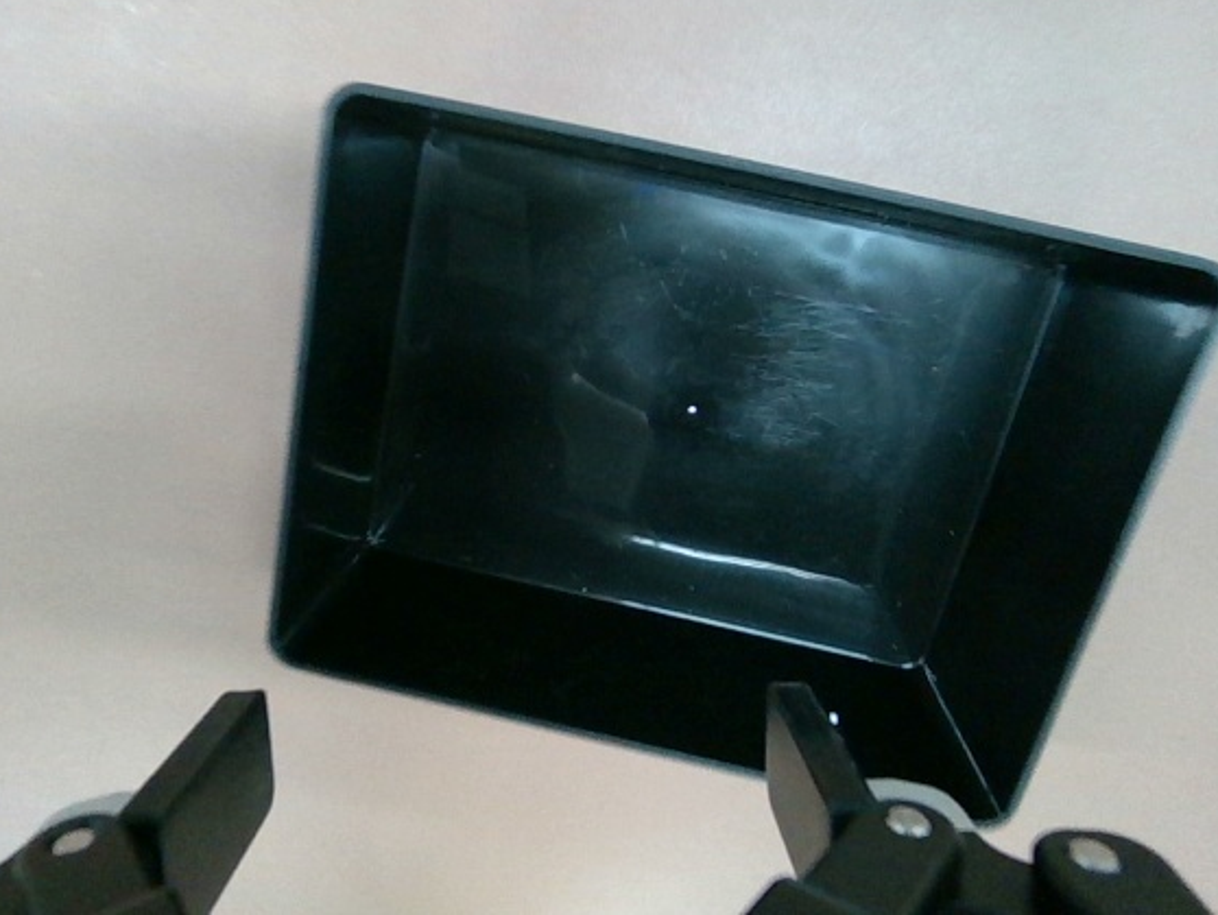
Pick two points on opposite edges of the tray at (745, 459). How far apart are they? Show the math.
Real size ~ 31.6 cm
Edge pixels: (300, 368), (1121, 549)
Apparent size = sqrt((1121 - 300)**2 + (549 - 368)**2) = 841 px
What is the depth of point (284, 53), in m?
0.394
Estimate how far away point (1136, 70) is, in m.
0.357
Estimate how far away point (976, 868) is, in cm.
10.0
